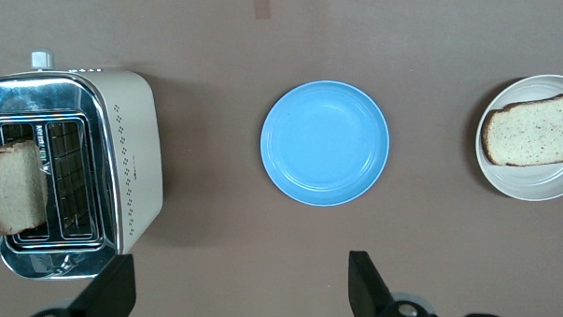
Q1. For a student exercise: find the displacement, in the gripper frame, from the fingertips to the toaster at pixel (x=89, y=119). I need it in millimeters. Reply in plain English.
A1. Move the gripper 188mm left, 46mm up and 240mm forward.

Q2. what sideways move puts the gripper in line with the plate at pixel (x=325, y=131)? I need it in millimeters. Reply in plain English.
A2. 101mm right to line up with the plate at pixel (x=325, y=131).

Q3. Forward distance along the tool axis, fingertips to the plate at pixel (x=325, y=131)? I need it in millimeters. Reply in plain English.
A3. 411mm more.

